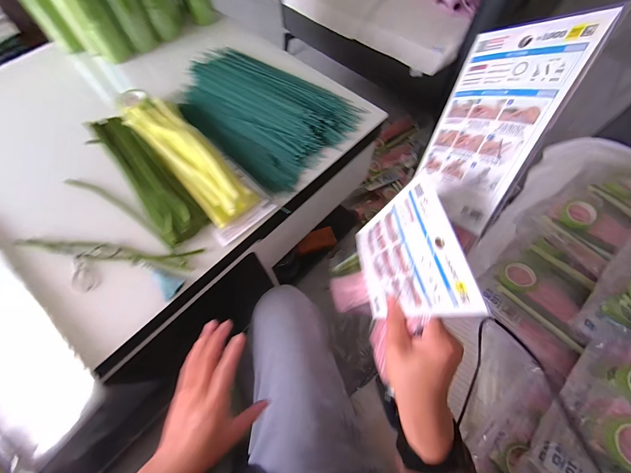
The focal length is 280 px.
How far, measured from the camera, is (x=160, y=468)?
28.5 centimetres

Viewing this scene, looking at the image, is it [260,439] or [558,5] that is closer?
[260,439]

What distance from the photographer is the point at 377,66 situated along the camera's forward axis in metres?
1.173

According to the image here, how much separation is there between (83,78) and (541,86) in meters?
0.994

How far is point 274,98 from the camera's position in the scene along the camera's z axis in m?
0.587

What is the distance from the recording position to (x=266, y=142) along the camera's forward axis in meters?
0.535

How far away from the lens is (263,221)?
0.476m

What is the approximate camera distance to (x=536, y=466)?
0.380m

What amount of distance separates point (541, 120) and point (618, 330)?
1.390 feet

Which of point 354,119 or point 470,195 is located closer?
point 470,195

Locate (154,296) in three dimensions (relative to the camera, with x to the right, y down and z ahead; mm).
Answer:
(-240, 89, 416)

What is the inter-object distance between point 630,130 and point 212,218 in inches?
43.12

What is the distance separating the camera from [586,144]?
868mm

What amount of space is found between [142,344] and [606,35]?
62.1cm

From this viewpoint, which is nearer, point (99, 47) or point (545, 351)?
point (545, 351)

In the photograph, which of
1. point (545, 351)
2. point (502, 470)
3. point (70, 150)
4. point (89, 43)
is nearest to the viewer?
point (502, 470)

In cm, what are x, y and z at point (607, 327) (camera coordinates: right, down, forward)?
(45.0, 14.0, 43.2)

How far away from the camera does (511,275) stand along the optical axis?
0.518 m

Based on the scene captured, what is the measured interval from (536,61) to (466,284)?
0.186 metres

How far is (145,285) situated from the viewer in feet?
1.384

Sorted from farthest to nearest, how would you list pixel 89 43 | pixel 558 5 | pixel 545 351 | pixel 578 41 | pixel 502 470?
1. pixel 558 5
2. pixel 89 43
3. pixel 545 351
4. pixel 502 470
5. pixel 578 41

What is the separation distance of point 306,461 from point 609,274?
0.601m

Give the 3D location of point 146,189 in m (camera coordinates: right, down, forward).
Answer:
(-0.274, -0.076, 0.453)
